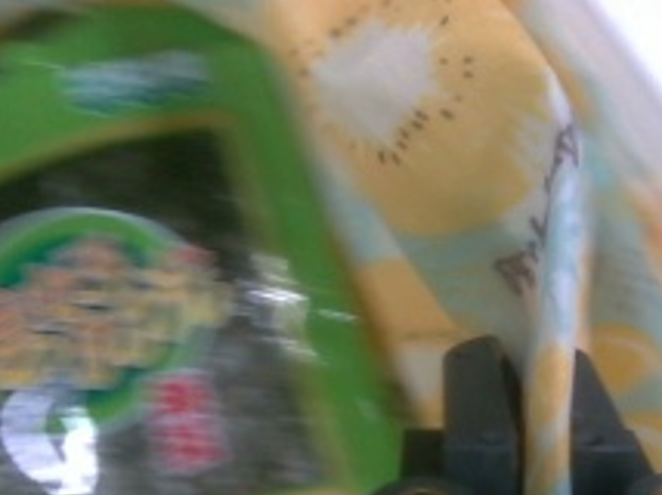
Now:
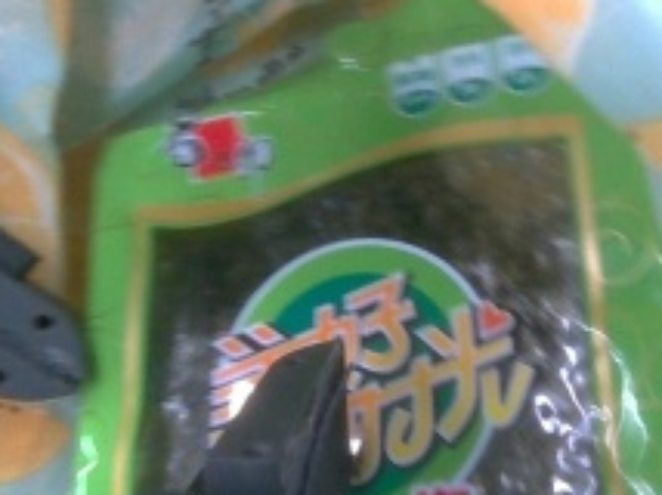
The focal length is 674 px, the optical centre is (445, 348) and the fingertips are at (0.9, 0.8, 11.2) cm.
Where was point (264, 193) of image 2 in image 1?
out of view
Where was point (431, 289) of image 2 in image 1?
[131, 240]
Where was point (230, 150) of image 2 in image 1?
out of view
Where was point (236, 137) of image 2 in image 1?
out of view
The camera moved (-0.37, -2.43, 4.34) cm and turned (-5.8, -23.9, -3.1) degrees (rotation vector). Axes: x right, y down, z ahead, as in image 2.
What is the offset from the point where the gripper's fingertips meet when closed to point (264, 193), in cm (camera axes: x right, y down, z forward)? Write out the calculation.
Match in image 1: out of view, so can't triangulate
Depth by eye ≈ 11.9 cm
Right of the camera = (x - centre x) × depth / focal length = (264 - 445) × 11.9 / 674 = -3.2 cm
Down from the camera = (y - centre y) × depth / focal length = (193 - 348) × 11.9 / 674 = -2.7 cm
From the fingertips = (right, down, depth) - fingertips = (-3.2, -2.7, 11.9) - (0.9, 0.8, 11.2) = (-4.1, -3.5, 0.7) cm
Would the fingertips close on that exact spot? no
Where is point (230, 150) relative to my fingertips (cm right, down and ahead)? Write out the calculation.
Match in image 1: out of view, so can't triangulate
Depth by eye ≈ 12.0 cm
Right of the camera = (x - centre x) × depth / focal length = (230 - 445) × 12.0 / 674 = -3.8 cm
Down from the camera = (y - centre y) × depth / focal length = (150 - 348) × 12.0 / 674 = -3.5 cm
From the fingertips = (right, down, depth) - fingertips = (-3.8, -3.5, 12.0) - (0.9, 0.8, 11.2) = (-4.7, -4.3, 0.8) cm
Would the fingertips close on that exact spot? no
